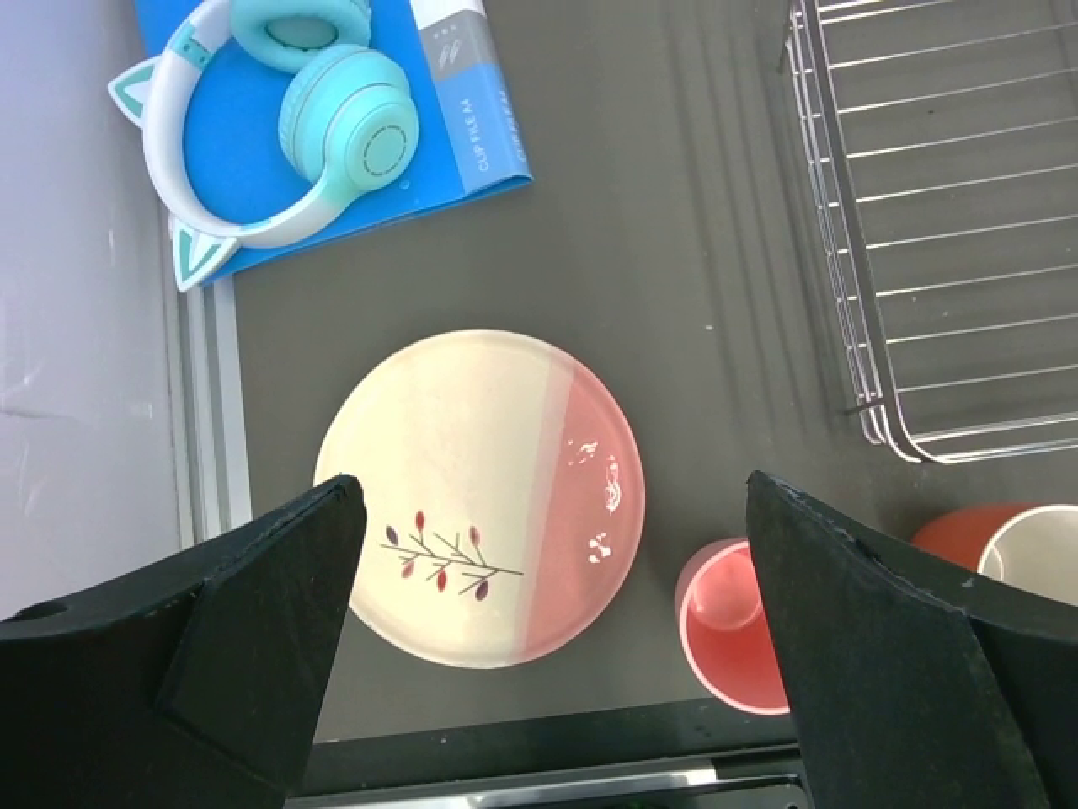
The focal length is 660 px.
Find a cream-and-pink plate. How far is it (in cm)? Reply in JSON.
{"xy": [489, 447], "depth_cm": 41.9}
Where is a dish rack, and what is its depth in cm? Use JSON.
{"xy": [937, 105], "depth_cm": 42.5}
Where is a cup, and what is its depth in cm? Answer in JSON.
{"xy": [725, 631], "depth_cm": 38.7}
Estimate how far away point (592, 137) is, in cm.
44.4
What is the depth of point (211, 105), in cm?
46.4
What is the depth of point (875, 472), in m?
0.404
